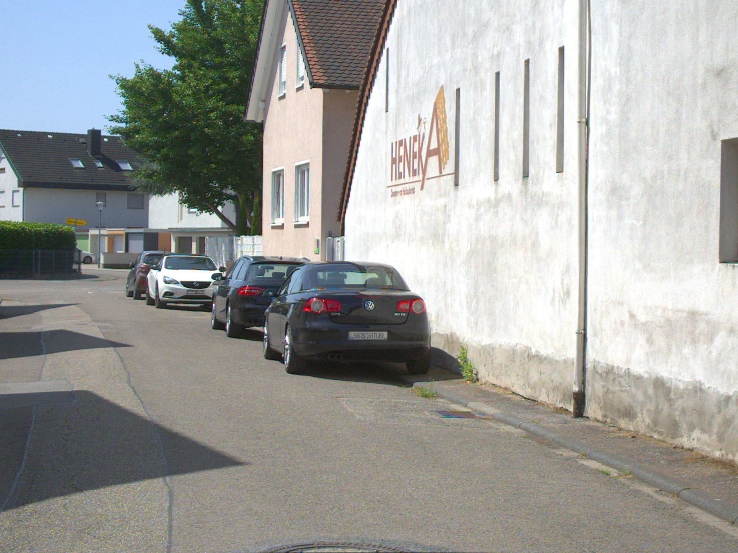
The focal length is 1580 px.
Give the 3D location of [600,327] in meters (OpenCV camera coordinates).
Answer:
(2.13, 0.47, 14.54)

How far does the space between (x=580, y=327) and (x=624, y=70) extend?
259cm

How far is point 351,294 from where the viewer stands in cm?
1897

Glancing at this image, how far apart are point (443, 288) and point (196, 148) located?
2989cm

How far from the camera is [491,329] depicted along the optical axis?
18.6m

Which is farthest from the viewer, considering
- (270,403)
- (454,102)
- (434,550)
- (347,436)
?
(454,102)

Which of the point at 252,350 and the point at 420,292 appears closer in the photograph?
the point at 420,292

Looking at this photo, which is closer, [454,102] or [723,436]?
[723,436]

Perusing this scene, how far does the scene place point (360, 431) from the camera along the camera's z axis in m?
13.3

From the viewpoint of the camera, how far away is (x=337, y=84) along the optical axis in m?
33.2

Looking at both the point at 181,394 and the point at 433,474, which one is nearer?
the point at 433,474

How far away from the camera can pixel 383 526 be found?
28.2 ft

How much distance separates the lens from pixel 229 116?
49.6 metres

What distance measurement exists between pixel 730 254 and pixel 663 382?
1664 mm

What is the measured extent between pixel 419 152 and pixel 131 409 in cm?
956

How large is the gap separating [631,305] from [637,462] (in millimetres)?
2224

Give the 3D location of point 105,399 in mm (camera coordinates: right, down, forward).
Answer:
(-2608, 1214, 15651)

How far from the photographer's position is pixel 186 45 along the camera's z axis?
5106cm

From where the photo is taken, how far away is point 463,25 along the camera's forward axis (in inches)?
801

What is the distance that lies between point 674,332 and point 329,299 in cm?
702

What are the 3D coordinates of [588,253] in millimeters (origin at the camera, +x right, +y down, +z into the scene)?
(2076, -215, 14951)

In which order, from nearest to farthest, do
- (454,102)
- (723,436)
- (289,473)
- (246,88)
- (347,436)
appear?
(289,473) < (723,436) < (347,436) < (454,102) < (246,88)

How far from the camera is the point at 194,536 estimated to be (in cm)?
826
